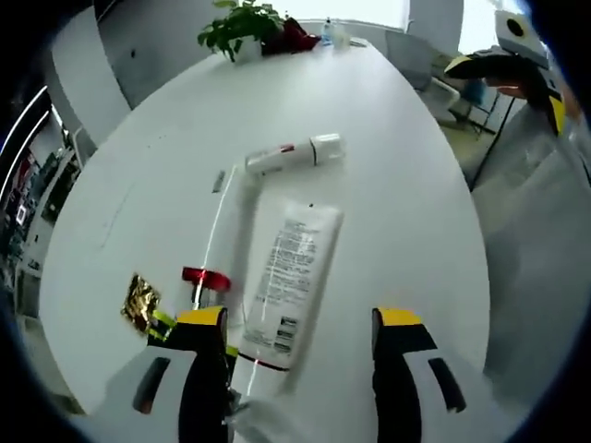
Seen from the camera, pixel x=342, y=314 lies at a depth of 15 cm.
The distance from the camera to pixel x=208, y=221 exceeds that to pixel x=315, y=253 by 4 cm.
In camera coordinates, pixel x=387, y=231 has a depth of 19 cm.
The real-world distance between pixel x=298, y=203 and pixel x=315, y=253 is approximately 6 cm.
The z-distance from the camera to pixel x=282, y=185 is 23 cm.
Looking through the camera, pixel x=174, y=291 is about 17 cm away.
From the viewpoint of this photo, pixel x=298, y=203 is 21 cm away.
